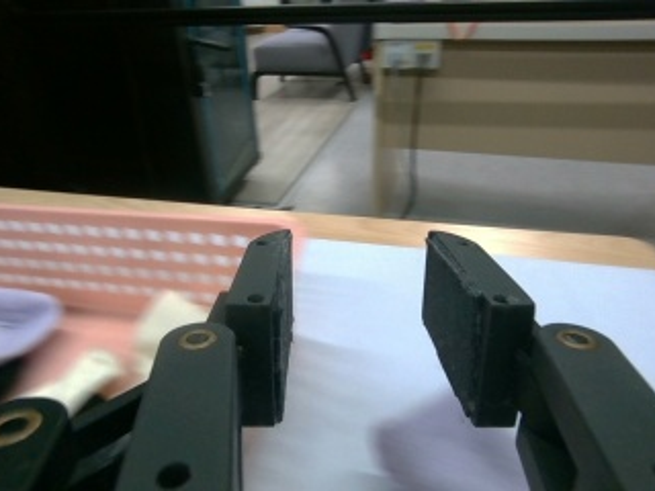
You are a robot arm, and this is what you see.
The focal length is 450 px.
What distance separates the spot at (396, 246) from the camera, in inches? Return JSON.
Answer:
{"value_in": 16.3}
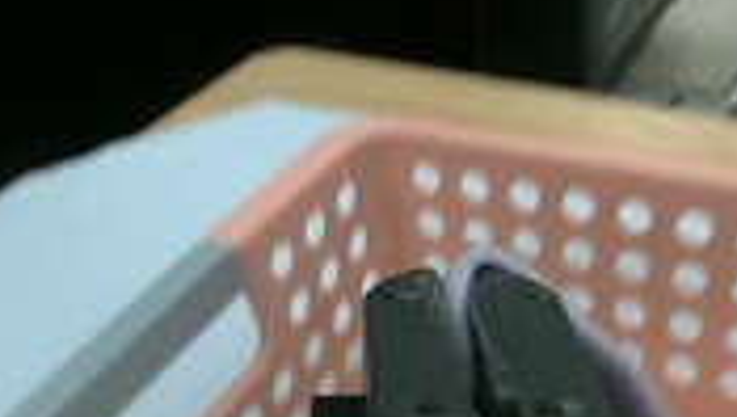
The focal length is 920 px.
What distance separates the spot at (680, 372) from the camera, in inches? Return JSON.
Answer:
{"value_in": 9.5}
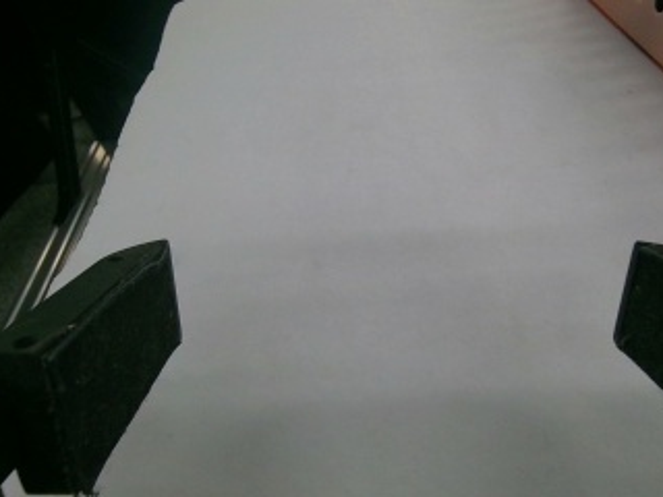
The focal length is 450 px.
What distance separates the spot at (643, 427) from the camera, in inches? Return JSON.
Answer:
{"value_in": 4.6}
